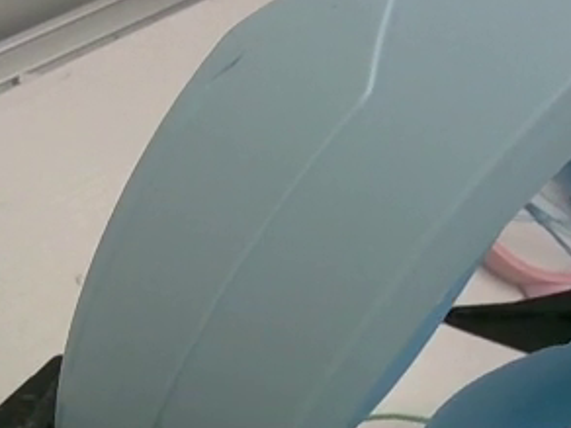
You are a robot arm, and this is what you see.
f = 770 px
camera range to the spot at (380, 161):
69 mm
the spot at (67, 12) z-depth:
728 mm
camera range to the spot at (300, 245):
70 mm
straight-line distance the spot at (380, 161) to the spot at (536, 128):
13 mm
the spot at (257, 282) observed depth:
71 mm
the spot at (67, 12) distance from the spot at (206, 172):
704 mm
